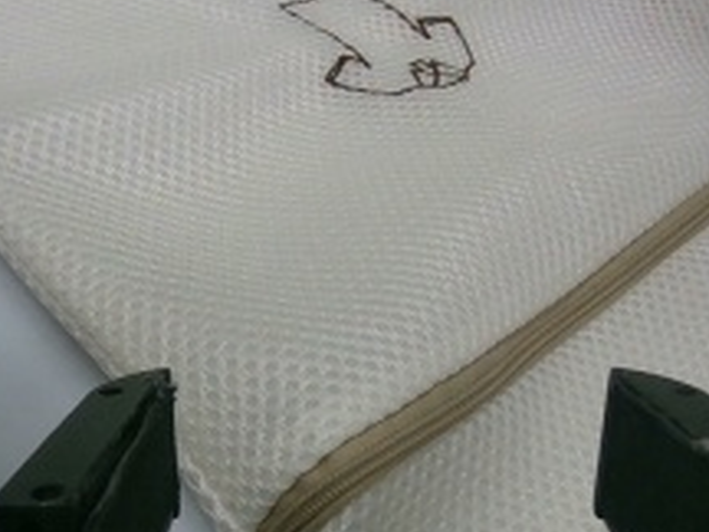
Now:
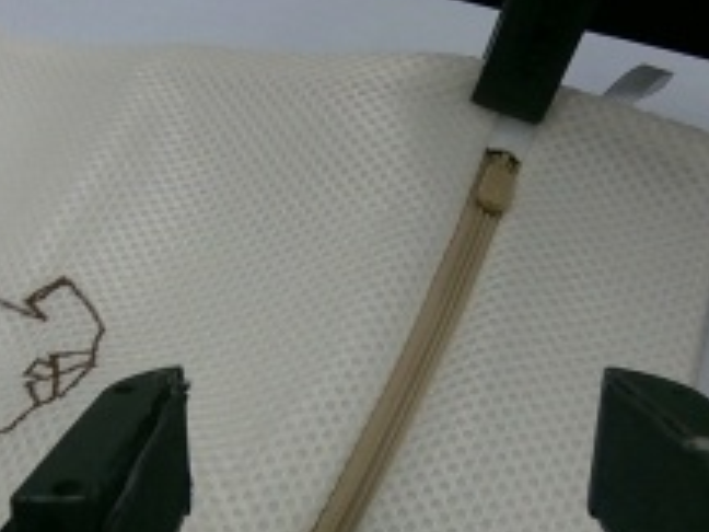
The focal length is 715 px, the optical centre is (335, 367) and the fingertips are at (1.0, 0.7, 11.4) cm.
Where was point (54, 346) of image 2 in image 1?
[436, 57]
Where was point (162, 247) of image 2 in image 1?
[531, 39]
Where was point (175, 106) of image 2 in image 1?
out of view
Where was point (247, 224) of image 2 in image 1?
[607, 53]
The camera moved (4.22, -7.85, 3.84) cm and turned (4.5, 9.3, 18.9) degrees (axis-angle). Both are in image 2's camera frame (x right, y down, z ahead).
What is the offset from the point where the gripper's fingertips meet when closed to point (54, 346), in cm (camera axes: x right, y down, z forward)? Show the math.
Same point in image 1: (436, 57)
Lens distortion: small
Corrected for the turn = (436, 57) rotated by (-4.5, -9.3, -18.9) degrees = (226, 124)
Disparity in y = 124 - 346 = -222 px
Pixels from centre = 124 - 367 = -243 px
Depth = (focal length * move down - pixels from centre * move ahead) / disparity = (715 * (-7.85) - (-243) * 3.84) / (-222) = (-5612.75 - (-933.12)) / (-222) = -4679.63 / (-222) = 21.1 cm
Right of the camera = (x - centre x) * depth / focal length = (54 - 335) * 21.1 / 715 = -8.3 cm
Down from the camera = (y - centre y) * depth / focal length = (346 - 367) * 21.1 / 715 = -0.6 cm
Offset = (right, down, depth) - fingertips = (-8.3, -0.6, 21.1) - (1.0, 0.7, 11.4) = (-9.3, -1.3, 9.7) cm
Would closing now pinch that exact spot? no
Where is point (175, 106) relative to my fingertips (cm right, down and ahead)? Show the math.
Same point in image 1: out of view, so can't triangulate
Depth by eye ~ 26.5 cm
Right of the camera = (x - centre x) * depth / focal length = (175 - 335) * 26.5 / 715 = -5.9 cm
Down from the camera = (y - centre y) * depth / focal length = (106 - 367) * 26.5 / 715 = -9.7 cm
Offset = (right, down, depth) - fingertips = (-5.9, -9.7, 26.5) - (1.0, 0.7, 11.4) = (-6.9, -10.4, 15.1) cm
Would closing now pinch that exact spot? no
